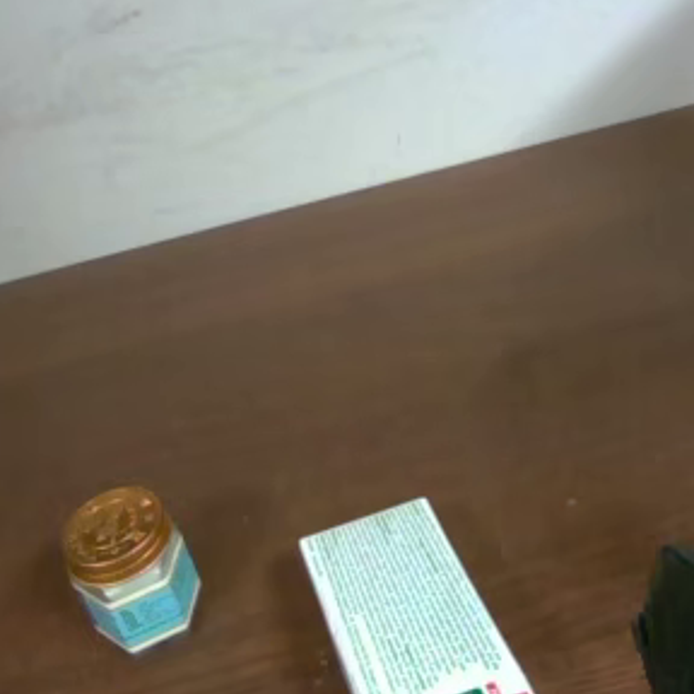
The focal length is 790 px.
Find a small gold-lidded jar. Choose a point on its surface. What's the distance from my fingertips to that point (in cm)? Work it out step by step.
Where the fingertips would meet: pixel (263, 592), depth ~ 9.5 cm
Small gold-lidded jar: pixel (128, 555), depth ~ 27.6 cm
Ahead = object depth - fingertip depth = 27.6 - 9.5 = 18.1 cm
Right of the fingertips ~ -5.0 cm
Down from the fingertips ~ 5.1 cm
Distance = sqrt(ahead**2 + right**2 + down**2) = sqrt(18.1**2 + (-5.0)**2 + 5.1**2) = 19.5 cm
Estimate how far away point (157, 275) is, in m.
0.58
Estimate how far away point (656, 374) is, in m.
0.36
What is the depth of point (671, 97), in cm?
60.8
